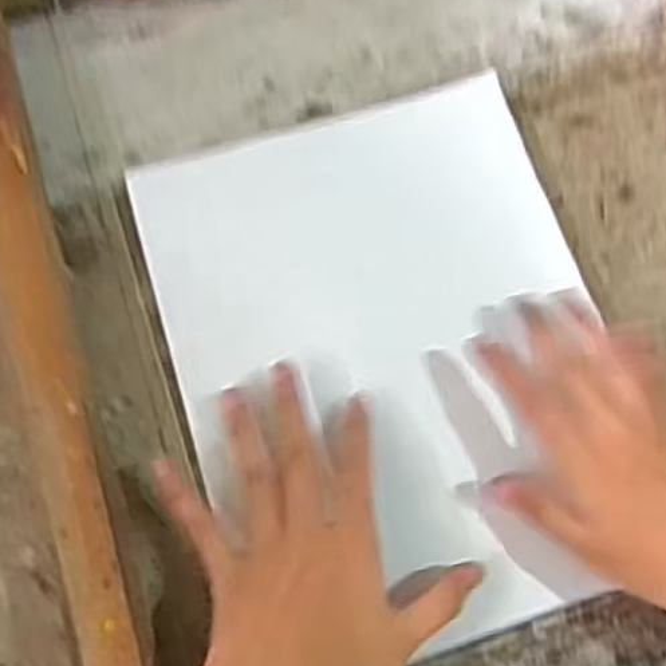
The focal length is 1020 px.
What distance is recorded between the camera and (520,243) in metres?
0.50

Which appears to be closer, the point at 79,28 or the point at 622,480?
the point at 622,480

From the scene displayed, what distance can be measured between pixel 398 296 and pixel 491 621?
0.533ft

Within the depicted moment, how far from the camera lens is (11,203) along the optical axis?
1.597 ft

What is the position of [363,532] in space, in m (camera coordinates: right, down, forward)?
(0.013, 0.083, 0.416)

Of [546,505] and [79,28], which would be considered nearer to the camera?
[546,505]

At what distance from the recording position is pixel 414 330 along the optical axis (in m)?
0.49

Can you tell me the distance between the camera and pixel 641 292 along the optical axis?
0.51 metres

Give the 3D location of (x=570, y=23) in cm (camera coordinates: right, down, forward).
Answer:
(13.1, -16.8, 57.4)

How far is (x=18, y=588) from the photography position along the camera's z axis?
0.46 m

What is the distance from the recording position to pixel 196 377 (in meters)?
0.49

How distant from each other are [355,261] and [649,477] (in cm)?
18.4

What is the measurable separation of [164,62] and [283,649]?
0.34m

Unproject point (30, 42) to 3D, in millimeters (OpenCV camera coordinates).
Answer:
(-160, -153, 578)

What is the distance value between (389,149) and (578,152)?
10.2 centimetres

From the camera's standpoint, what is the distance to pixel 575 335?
1.502 ft

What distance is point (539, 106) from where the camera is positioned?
55.6 centimetres

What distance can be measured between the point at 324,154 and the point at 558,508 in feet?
0.72

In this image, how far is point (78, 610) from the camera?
404 millimetres

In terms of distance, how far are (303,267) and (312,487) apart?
0.408ft
